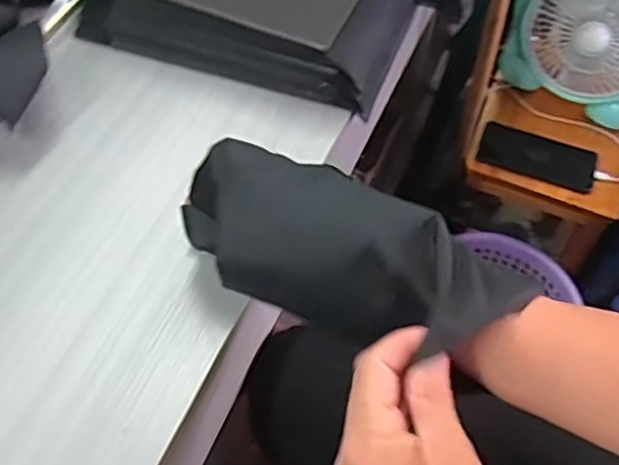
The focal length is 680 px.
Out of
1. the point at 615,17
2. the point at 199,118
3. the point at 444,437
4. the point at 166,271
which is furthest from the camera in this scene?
the point at 615,17

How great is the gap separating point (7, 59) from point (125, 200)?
0.459ft

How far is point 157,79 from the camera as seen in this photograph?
60.6 centimetres

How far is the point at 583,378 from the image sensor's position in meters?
0.38

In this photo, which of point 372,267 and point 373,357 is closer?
point 373,357

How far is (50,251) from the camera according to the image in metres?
0.54

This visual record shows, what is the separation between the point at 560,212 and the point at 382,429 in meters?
0.73

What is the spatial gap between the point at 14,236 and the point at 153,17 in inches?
8.93

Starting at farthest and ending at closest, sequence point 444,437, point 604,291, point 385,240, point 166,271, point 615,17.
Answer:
point 604,291 > point 615,17 > point 166,271 > point 385,240 > point 444,437

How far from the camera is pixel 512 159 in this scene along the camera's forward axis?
1028 mm

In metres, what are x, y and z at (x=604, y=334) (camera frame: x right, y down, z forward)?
(0.165, 0.057, 0.380)

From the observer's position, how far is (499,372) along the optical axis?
14.96 inches

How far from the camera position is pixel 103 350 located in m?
0.49

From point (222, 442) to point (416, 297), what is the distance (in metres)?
0.33

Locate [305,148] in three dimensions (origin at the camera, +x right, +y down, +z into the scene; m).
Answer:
(-0.004, -0.074, 0.600)

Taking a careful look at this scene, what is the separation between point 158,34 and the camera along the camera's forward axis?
0.61 metres

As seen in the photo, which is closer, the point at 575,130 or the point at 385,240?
the point at 385,240

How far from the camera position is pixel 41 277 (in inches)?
20.80

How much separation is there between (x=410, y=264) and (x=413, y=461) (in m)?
0.10

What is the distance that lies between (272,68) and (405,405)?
0.35m

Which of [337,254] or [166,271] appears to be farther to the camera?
[166,271]

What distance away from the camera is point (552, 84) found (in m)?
1.01

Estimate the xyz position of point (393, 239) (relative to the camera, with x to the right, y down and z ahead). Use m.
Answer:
(0.045, 0.004, 0.367)
